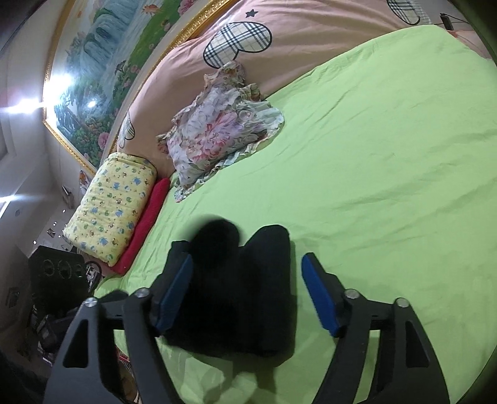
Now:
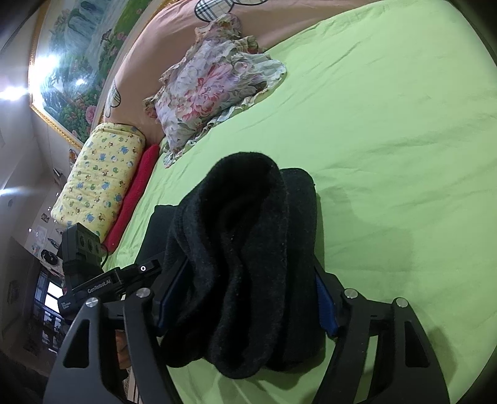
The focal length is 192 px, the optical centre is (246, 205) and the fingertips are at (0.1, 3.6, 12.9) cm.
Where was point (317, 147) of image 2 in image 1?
[300, 203]
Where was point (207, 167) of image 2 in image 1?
[214, 208]
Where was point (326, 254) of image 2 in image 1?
[298, 282]
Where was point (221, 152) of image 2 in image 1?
[227, 195]
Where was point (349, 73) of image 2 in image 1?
[335, 129]
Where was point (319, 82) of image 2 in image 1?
[309, 137]
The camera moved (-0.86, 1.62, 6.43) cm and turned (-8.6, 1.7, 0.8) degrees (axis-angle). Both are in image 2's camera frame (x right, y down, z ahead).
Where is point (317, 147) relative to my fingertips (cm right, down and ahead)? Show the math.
Same point in image 1: (300, 203)
Lens distortion: too large to triangulate
Depth ~ 17.4 cm
Right of the camera ~ 7.1 cm
Down from the camera ~ -5.7 cm
Offset = (right, down, depth) - fingertips = (7.1, -5.7, 17.4) - (0.1, 3.6, 12.9) = (7.0, -9.3, 4.5) cm
Between the fingers? no
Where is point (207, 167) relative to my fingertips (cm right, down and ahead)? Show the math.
Same point in image 1: (214, 208)
Lens distortion: too large to triangulate
Depth ~ 35.4 cm
Right of the camera ~ -7.4 cm
Down from the camera ~ -7.3 cm
Offset = (right, down, depth) - fingertips = (-7.4, -7.3, 35.4) - (0.1, 3.6, 12.9) = (-7.5, -10.9, 22.5) cm
Between the fingers? no
